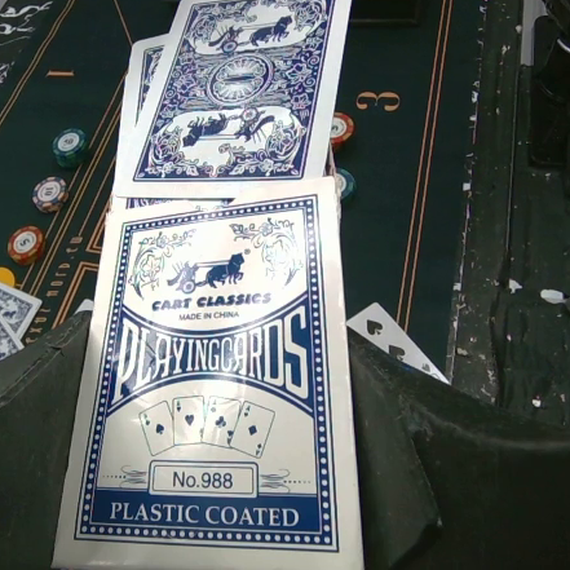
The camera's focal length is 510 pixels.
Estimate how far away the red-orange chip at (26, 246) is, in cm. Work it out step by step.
Actual size: about 4.3 cm
Opposite edges: (26, 226), (26, 264)
Size in pixels = 264 - 226 = 38 px
Distance = focal length * actual size / size in pixels = 510 * 4.3 / 38 = 57.7 cm
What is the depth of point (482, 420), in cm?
7.1
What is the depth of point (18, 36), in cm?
75.0
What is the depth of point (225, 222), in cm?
13.2
